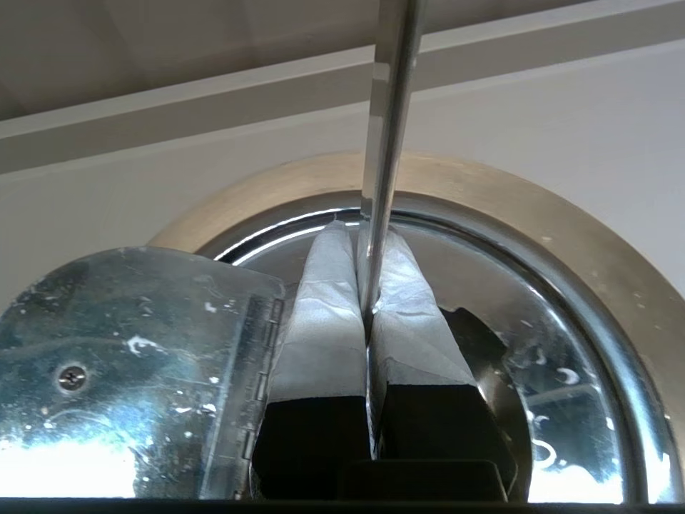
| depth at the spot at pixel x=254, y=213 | 23.9 centimeters. |
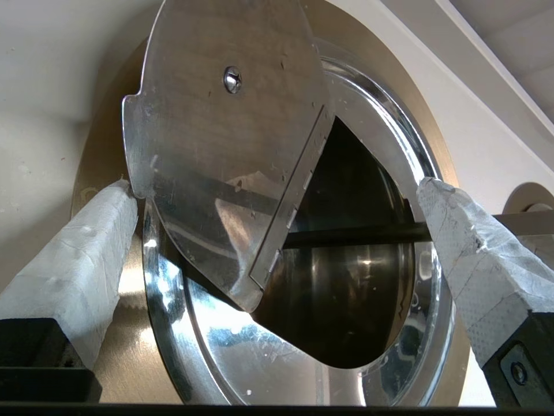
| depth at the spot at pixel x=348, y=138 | 23.8 centimeters. |
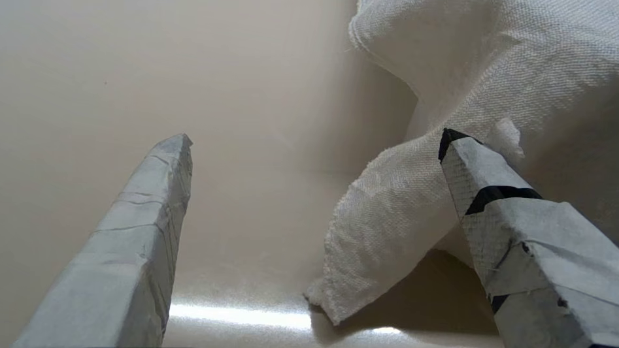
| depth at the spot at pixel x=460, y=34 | 13.7 centimeters. |
